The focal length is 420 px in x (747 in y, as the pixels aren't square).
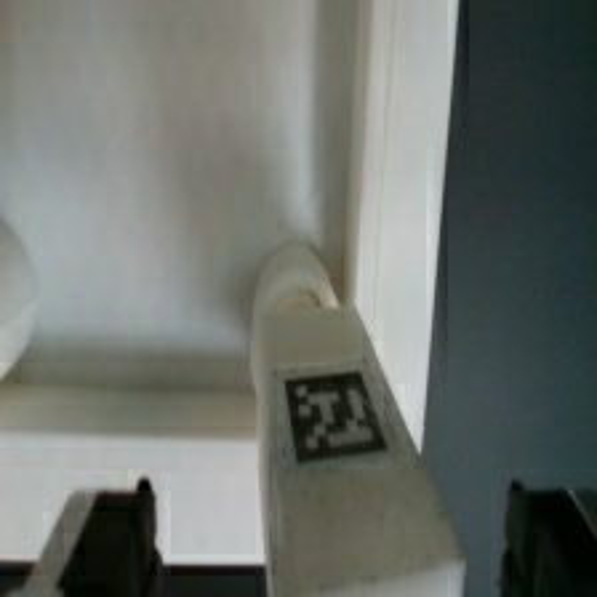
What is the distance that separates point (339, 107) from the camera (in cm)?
15.7

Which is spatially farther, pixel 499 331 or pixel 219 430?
pixel 499 331

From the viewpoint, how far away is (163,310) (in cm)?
16.0

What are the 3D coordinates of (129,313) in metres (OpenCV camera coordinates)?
(-0.065, 0.004, 0.159)

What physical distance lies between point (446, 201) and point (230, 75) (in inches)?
3.49

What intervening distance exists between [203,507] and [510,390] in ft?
0.429

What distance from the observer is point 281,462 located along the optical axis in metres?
0.085

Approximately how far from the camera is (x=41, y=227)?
15.2 centimetres

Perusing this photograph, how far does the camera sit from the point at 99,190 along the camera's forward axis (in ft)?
0.501

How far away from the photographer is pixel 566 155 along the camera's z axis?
0.172 meters

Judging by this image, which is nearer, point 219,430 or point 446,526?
point 446,526

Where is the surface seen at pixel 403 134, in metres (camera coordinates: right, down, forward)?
(0.032, -0.029, 0.135)

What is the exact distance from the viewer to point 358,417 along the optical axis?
0.310 ft

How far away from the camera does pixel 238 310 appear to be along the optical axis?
0.533ft

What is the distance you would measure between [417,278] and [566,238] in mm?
81

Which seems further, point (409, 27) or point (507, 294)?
point (507, 294)

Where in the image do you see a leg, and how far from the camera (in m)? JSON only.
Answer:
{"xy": [334, 401], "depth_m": 0.098}

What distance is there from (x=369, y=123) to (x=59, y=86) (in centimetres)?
10.7
